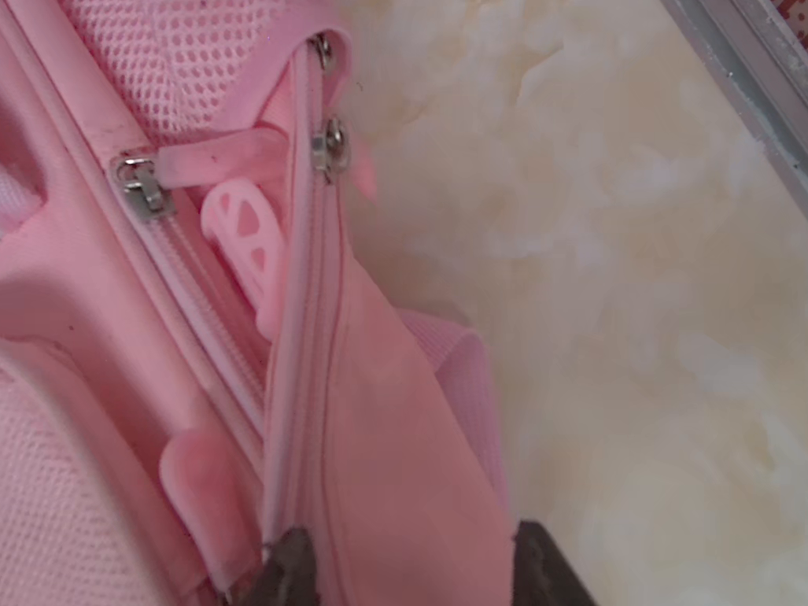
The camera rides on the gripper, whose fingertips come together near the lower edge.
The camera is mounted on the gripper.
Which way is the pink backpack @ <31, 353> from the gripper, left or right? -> left
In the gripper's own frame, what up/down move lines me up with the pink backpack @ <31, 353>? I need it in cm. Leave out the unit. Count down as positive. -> -2.5
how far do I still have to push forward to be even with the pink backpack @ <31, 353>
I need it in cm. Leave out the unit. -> 2.8
